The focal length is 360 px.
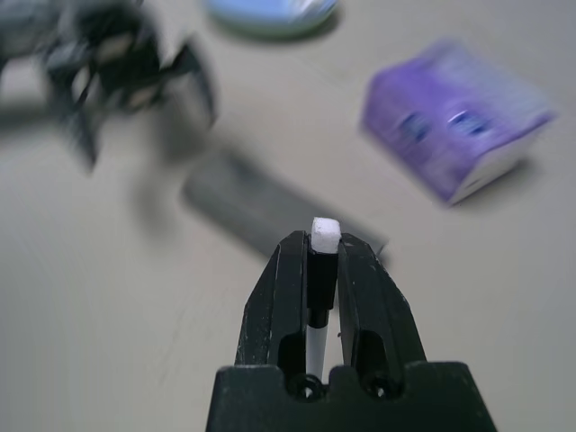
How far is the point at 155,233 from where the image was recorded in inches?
11.18

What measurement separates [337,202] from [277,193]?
0.192 feet

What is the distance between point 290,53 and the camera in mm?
443

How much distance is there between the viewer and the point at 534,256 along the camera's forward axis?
272mm

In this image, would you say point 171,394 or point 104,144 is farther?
point 104,144

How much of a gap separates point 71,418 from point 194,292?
100 mm

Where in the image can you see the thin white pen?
(315, 346)

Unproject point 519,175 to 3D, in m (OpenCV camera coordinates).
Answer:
(0.216, -0.038, 0.323)

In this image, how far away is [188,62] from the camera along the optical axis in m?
0.242

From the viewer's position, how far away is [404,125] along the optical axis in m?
0.301

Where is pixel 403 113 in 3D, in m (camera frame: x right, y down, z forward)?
(0.100, -0.086, 0.297)

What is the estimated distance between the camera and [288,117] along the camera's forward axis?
370mm

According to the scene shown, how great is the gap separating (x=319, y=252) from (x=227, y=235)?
0.171 meters

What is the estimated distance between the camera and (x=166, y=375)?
22.1 cm

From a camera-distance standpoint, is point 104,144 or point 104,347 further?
point 104,144

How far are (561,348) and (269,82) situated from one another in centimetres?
35.8

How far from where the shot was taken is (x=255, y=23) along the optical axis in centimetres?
42.8

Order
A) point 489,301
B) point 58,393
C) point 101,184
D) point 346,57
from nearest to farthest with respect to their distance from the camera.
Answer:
point 58,393
point 489,301
point 101,184
point 346,57
